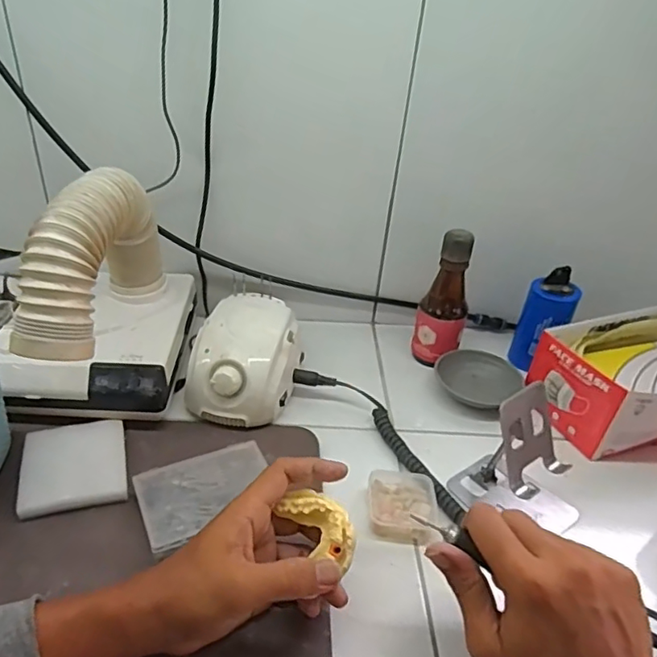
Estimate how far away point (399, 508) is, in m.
0.465
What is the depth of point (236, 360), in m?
0.546
